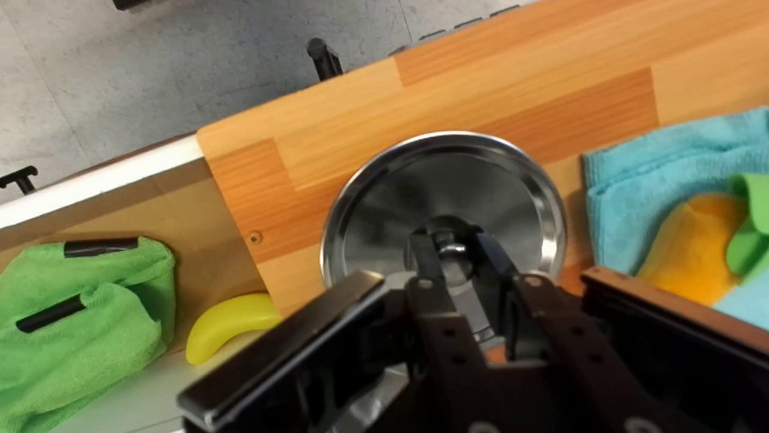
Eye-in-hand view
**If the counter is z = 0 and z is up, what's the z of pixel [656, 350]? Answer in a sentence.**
Relative to the counter, the height of pixel [656, 350] is 13.3 centimeters.

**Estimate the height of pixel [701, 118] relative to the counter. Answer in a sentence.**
Pixel [701, 118] is 0.0 centimeters above the counter.

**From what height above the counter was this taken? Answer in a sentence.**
The camera is 22.6 centimeters above the counter.

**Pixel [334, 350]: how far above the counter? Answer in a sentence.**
Relative to the counter, the height of pixel [334, 350] is 13.5 centimeters.

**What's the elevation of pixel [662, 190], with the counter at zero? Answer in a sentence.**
Measured up from the counter, pixel [662, 190] is at 1.6 centimeters.

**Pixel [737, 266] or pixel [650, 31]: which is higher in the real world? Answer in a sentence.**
Of pixel [737, 266] and pixel [650, 31], pixel [737, 266] is higher.

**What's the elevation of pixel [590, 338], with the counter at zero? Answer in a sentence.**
Relative to the counter, the height of pixel [590, 338] is 14.5 centimeters.

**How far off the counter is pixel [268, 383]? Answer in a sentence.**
Pixel [268, 383] is 15.2 centimeters above the counter.

